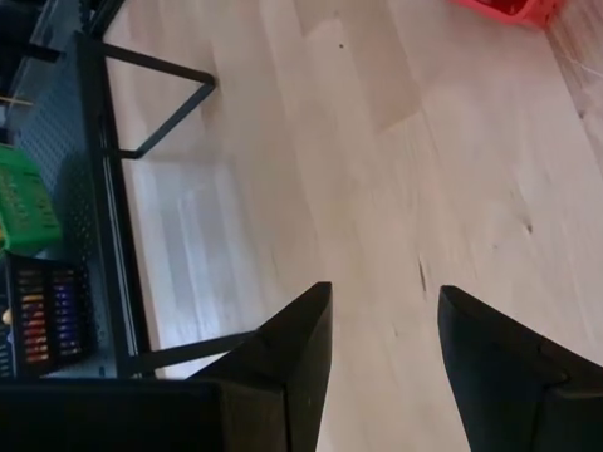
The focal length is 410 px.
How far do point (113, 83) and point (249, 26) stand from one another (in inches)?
14.23

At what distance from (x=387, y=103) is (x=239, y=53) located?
0.23 metres

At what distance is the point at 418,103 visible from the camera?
0.32 metres

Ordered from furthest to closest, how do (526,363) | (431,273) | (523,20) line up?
(431,273), (523,20), (526,363)

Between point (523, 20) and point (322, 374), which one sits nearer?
point (322, 374)

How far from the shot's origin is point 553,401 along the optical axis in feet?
0.17

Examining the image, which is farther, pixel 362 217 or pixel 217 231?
pixel 217 231

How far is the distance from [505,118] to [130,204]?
1.908ft

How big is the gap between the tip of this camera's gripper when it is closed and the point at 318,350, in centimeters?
3.2

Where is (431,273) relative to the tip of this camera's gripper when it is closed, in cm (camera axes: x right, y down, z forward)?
(8.2, 1.7, 20.6)

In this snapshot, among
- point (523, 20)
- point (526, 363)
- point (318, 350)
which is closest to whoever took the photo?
point (526, 363)

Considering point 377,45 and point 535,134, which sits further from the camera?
point 377,45

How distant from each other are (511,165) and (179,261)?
1.462 feet

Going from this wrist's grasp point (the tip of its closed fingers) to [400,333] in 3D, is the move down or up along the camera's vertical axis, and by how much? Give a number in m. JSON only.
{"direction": "down", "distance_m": 0.069}

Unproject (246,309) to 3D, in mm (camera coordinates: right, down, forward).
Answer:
(-61, 96, 472)

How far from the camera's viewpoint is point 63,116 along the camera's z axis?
465 mm

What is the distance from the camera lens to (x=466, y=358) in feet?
0.27

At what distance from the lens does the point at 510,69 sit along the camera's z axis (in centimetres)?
27.3

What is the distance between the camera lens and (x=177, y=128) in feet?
1.91

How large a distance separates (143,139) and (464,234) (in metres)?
0.52

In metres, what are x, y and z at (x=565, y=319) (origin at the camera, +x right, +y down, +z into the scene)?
(0.172, 0.061, 0.246)

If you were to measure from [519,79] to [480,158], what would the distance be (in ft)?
0.20

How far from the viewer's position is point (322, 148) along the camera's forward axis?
0.40m

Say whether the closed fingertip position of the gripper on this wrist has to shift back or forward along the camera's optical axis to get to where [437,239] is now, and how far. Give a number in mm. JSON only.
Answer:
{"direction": "forward", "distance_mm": 202}

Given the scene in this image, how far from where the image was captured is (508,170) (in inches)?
10.77

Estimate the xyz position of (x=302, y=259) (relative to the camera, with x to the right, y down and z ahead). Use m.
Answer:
(0.002, 0.034, 0.412)

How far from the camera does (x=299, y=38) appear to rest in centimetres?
42.0
